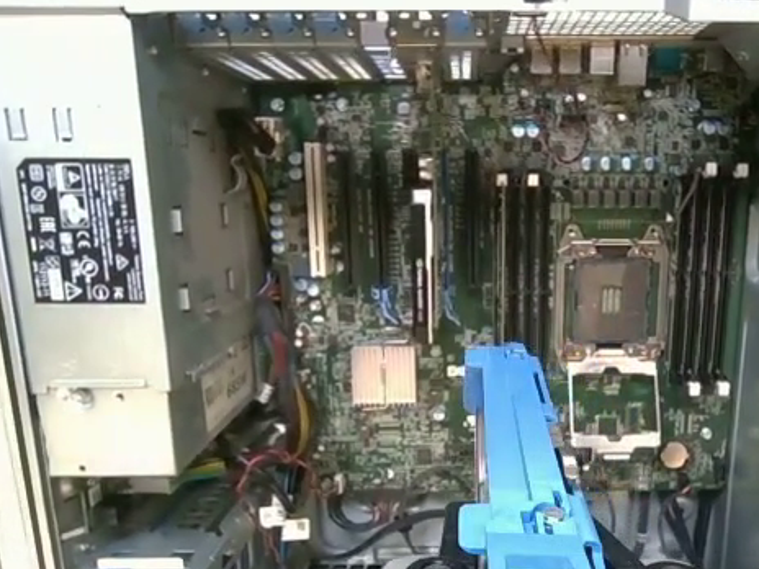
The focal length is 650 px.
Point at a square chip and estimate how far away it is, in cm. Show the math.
Position in the image: (610, 286)
Edges: (610, 257), (610, 344)
Size in the image = 344 − 257 = 87 px
Physical size ≈ 6.1 cm
Distance from the camera = focal length × physical size / size in the image = 650 × 6.1 / 87 = 45.6 cm
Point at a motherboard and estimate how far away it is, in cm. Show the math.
Position in the image: (553, 213)
Edges: (291, 282), (741, 266)
Size in the image = √((741 − 291)² + (282 − 266)²) = 450 px
Physical size ≈ 31.0 cm
Distance from the camera = focal length × physical size / size in the image = 650 × 31.0 / 450 = 44.8 cm
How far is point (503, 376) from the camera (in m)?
0.22
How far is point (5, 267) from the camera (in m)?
0.29
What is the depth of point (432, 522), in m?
0.49
